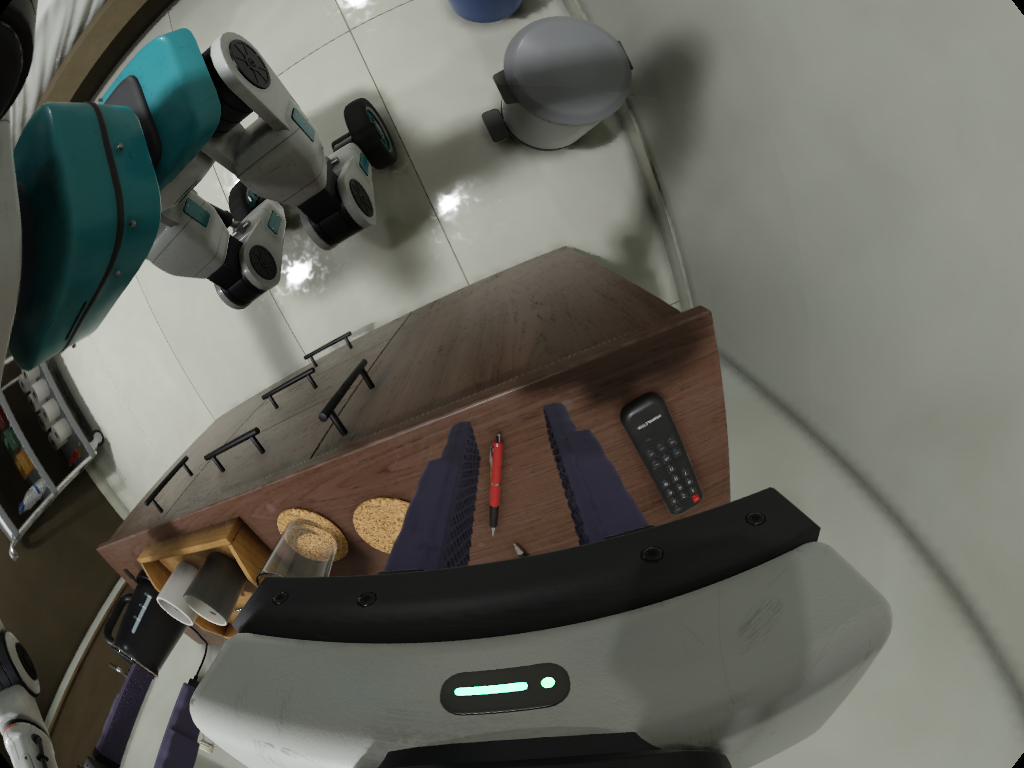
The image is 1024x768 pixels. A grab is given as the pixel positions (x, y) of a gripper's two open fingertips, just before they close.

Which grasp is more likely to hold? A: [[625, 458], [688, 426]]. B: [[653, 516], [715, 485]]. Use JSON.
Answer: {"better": "A", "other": "off_balance"}

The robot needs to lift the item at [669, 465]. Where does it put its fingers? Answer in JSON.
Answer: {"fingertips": [[637, 472], [691, 441]]}

